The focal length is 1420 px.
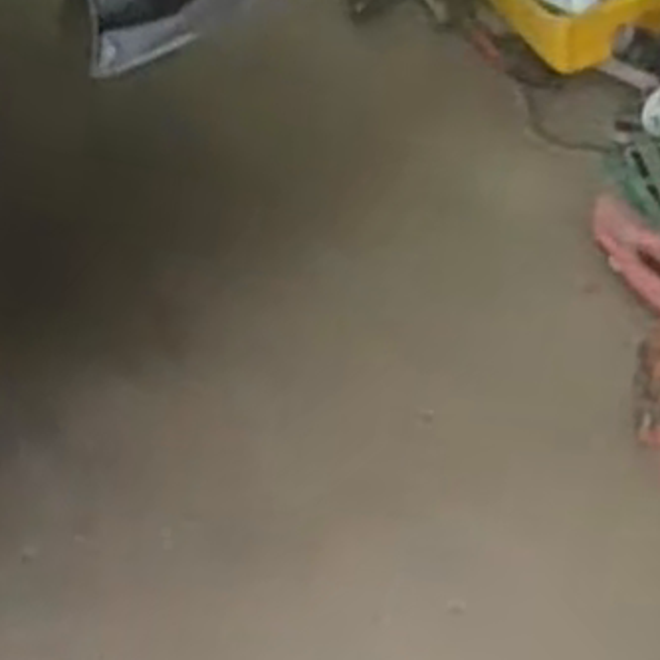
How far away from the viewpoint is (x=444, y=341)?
1423mm

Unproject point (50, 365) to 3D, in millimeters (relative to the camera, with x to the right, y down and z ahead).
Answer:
(-260, 34, 1342)

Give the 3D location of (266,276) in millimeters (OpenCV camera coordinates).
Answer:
(-66, -56, 1498)

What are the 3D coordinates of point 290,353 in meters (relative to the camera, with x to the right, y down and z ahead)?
(-0.038, 0.024, 1.387)

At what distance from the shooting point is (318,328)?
1.43m

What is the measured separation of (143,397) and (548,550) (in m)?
0.40

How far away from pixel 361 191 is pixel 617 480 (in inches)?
21.14

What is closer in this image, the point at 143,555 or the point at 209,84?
the point at 143,555

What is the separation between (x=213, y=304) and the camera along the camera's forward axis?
1.45 metres

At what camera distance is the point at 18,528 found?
120.1cm

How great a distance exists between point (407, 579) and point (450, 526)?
0.07 metres

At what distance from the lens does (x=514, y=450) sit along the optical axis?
1.29 meters

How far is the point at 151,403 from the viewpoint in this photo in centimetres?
132.1

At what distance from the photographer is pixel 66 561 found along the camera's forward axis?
118.2 cm

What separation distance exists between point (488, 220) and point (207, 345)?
40.3 cm

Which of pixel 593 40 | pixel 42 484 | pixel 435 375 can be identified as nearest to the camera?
pixel 42 484

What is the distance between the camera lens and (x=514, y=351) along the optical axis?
4.647 feet

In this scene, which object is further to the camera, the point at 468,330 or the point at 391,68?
the point at 391,68

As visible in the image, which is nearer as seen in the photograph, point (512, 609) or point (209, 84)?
point (512, 609)

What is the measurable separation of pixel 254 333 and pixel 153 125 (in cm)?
38.6

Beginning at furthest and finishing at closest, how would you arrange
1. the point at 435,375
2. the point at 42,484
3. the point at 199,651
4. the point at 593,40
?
the point at 593,40 > the point at 435,375 > the point at 42,484 > the point at 199,651

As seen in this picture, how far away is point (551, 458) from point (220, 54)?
780 millimetres

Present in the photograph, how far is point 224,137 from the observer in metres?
1.70
